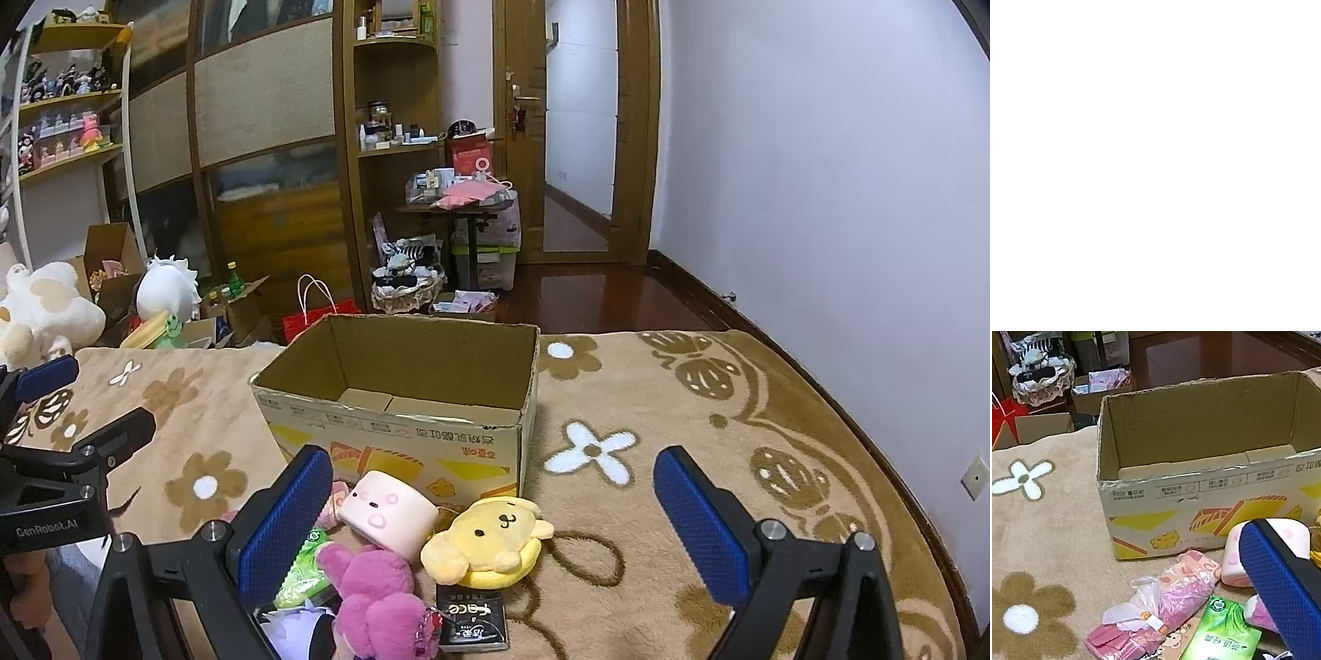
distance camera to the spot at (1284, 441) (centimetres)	43.5
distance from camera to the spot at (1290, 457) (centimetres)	26.9
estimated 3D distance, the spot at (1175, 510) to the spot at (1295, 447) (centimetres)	22.3
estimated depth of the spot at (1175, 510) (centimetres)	29.8
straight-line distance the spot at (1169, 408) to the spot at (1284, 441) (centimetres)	16.8
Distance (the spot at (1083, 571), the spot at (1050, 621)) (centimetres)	6.3
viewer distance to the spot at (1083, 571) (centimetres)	34.0
